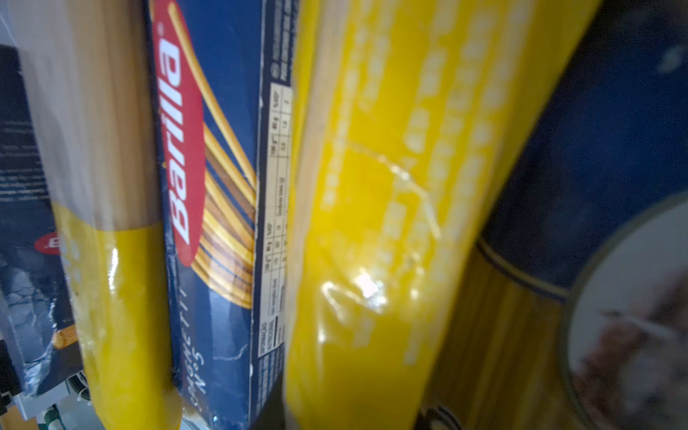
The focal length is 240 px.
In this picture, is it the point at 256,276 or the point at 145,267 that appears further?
the point at 145,267

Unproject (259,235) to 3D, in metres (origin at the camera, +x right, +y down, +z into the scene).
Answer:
(-0.027, 0.007, 0.081)

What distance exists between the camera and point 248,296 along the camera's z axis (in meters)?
0.09

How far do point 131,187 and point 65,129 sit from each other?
0.03m

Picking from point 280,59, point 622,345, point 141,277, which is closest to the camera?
point 622,345

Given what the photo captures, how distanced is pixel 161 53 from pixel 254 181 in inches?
1.87

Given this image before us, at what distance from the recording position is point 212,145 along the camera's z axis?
0.238ft

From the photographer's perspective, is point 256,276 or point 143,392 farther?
point 143,392

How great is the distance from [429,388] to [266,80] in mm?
104

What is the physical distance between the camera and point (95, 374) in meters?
0.14

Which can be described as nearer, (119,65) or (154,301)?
(119,65)

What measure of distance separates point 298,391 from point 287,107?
7.5cm

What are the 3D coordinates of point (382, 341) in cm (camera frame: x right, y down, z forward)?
(1.0, 2.7, 5.5)

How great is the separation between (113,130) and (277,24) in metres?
0.07

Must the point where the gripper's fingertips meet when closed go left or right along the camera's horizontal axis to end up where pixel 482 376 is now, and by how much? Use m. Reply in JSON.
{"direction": "right", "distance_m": 0.039}

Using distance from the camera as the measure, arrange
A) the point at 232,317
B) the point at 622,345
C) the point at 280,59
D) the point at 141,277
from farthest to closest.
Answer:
the point at 141,277 > the point at 232,317 > the point at 280,59 > the point at 622,345

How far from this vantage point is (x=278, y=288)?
91 mm

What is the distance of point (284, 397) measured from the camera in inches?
2.58

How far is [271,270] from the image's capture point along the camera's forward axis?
87 mm

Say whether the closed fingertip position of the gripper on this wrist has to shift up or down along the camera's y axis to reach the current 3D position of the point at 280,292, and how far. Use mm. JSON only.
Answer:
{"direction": "up", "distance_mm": 22}

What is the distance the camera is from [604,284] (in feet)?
0.15

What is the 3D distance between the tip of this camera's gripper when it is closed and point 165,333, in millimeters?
94

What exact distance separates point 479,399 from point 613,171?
61 millimetres

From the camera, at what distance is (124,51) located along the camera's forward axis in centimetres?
8.6

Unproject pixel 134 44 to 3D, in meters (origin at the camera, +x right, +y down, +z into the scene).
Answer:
(-0.073, -0.056, 0.086)

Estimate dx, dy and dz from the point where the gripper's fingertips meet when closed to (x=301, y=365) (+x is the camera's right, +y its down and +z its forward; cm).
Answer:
(-1.1, -1.2, -2.9)

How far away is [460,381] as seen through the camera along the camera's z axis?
0.236ft
